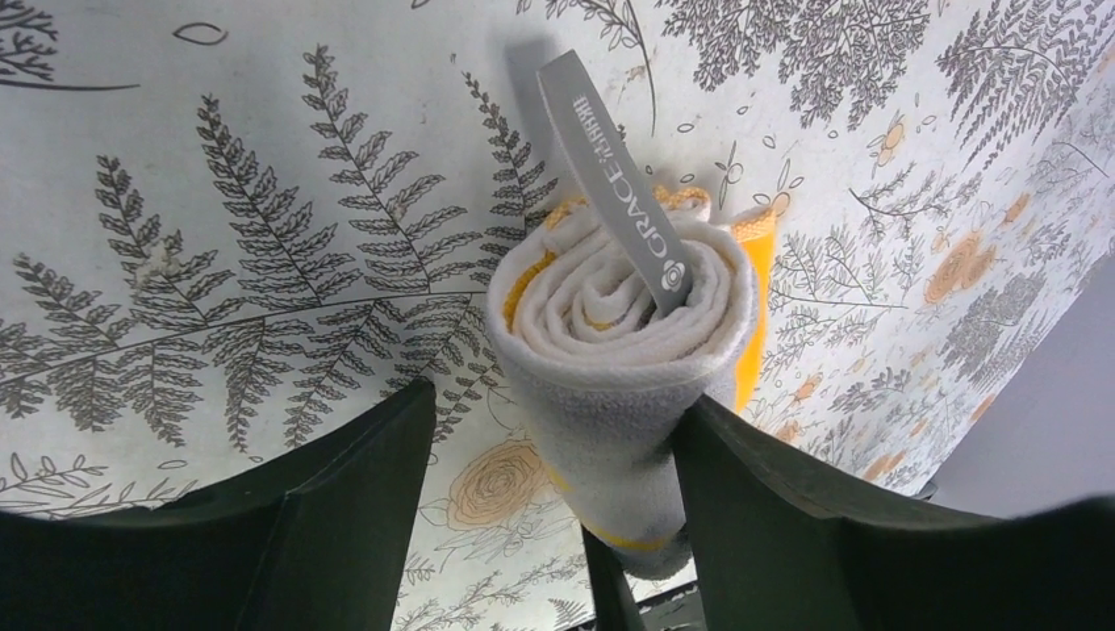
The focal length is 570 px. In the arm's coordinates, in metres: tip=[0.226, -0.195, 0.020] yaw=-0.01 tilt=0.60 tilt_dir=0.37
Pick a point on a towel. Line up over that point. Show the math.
Towel: at (609, 364)
Spot straight below the gripper: (550, 395)
Gap right in the picture ~ 0.001 m
Gap up in the picture ~ 0.028 m
Picture right, in the arm's axes = (cos(yaw), sin(yaw)) = (cos(-0.01), sin(-0.01)) = (1.000, -0.010)
Picture up, in the arm's axes = (-sin(yaw), cos(yaw)) = (0.010, 1.000)
Move = gap right * picture right + gap up * picture up = 0.001 * (1.000, -0.010) + 0.028 * (0.010, 1.000) = (0.001, 0.028) m
Goal = tip + move = (0.226, -0.195) + (0.001, 0.028) = (0.227, -0.167) m
Length of the move = sqrt(0.001**2 + 0.028**2) = 0.028 m
Lined up before the move (within 0.02 m)? 0.028 >= 0.02, so no
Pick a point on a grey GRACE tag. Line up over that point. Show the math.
Grey GRACE tag: at (613, 183)
Spot straight below the gripper: (550, 395)
Gap right in the picture ~ 0.014 m
Gap up in the picture ~ 0.057 m
Picture right, in the arm's axes = (cos(yaw), sin(yaw)) = (cos(-0.01), sin(-0.01)) = (1.000, -0.010)
Picture up, in the arm's axes = (-sin(yaw), cos(yaw)) = (0.010, 1.000)
Move = gap right * picture right + gap up * picture up = 0.014 * (1.000, -0.010) + 0.057 * (0.010, 1.000) = (0.015, 0.057) m
Goal = tip + move = (0.226, -0.195) + (0.015, 0.057) = (0.241, -0.138) m
Length of the move = sqrt(0.015**2 + 0.057**2) = 0.059 m
Lined up before the move (within 0.02 m)? 0.059 >= 0.02, so no
